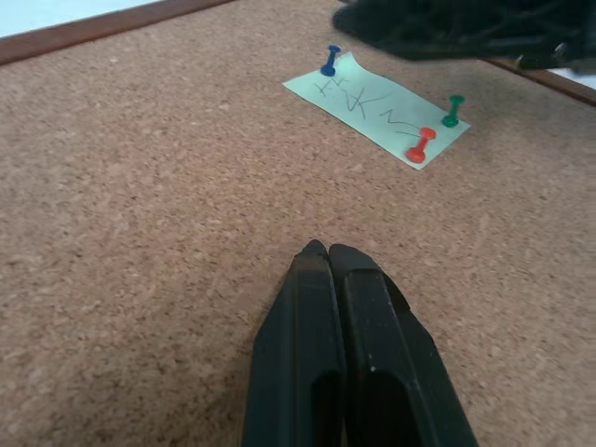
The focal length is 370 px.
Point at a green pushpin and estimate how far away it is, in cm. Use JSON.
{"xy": [453, 112], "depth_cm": 16.5}
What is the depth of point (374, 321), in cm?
6.6
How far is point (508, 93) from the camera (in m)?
0.202
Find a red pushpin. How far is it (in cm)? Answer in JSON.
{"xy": [419, 145], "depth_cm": 14.6}
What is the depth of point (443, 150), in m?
0.156
